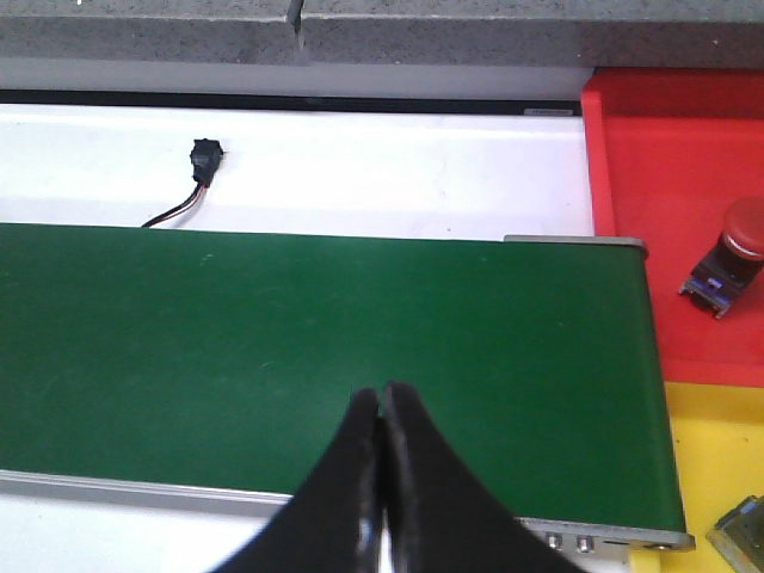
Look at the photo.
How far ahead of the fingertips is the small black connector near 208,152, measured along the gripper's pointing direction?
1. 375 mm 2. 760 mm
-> 1
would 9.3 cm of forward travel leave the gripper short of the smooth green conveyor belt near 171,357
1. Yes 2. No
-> 1
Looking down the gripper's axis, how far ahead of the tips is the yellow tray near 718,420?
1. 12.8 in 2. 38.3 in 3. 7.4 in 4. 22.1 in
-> 3
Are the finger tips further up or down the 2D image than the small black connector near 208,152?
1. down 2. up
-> 1
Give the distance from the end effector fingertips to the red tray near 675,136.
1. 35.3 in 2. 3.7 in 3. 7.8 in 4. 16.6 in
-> 4
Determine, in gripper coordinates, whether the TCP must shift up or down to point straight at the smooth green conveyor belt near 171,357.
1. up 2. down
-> 2
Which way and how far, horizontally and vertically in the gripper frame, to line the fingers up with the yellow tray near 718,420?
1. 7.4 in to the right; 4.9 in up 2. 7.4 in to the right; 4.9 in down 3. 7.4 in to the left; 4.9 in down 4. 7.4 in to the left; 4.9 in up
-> 2
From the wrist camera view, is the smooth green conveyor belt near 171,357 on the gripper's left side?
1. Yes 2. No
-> 1
